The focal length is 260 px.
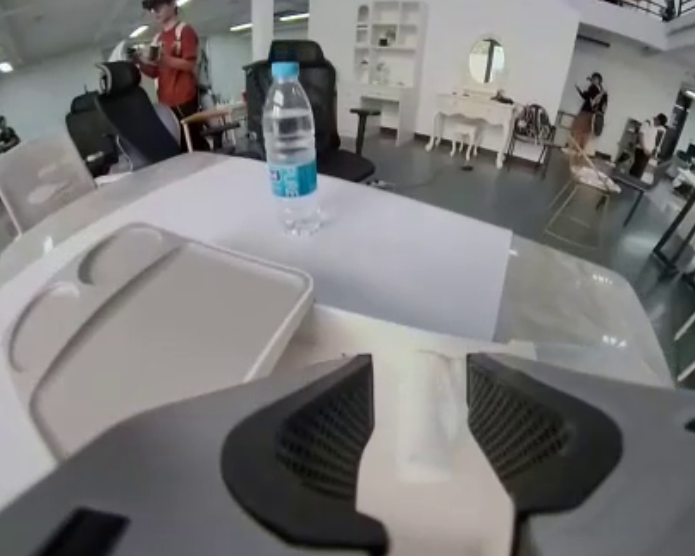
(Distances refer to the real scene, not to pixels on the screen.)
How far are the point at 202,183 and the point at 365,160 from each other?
3.494 feet

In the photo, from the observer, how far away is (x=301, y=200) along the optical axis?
1.110 feet

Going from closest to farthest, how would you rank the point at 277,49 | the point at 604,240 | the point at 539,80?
the point at 277,49
the point at 604,240
the point at 539,80

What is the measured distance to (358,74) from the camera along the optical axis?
9.780 feet

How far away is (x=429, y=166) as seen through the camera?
8.208 feet

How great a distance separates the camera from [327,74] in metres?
1.361

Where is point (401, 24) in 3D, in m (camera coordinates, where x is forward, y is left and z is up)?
(2.264, -0.467, 3.122)

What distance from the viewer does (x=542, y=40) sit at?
1.544m

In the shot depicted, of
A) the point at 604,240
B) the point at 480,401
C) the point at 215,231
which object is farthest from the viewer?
the point at 604,240

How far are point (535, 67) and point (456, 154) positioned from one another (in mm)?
1452

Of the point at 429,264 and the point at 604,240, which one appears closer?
the point at 429,264

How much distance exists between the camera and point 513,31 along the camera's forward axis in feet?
5.464

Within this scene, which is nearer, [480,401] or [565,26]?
[480,401]

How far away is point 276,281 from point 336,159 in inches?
56.04

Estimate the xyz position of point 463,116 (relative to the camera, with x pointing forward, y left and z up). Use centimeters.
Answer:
(252.9, -133.7, 197.4)

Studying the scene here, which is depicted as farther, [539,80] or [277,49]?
[539,80]

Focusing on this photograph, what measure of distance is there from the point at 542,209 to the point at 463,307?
2.260 m

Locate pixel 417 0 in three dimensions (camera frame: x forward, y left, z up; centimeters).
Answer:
(195.8, -59.1, 327.5)

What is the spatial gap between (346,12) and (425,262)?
412.5 cm

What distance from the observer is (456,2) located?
1.773 m

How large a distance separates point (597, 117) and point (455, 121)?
336.6 cm

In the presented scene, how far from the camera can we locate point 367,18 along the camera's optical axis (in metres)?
2.396

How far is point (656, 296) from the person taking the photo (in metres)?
0.970
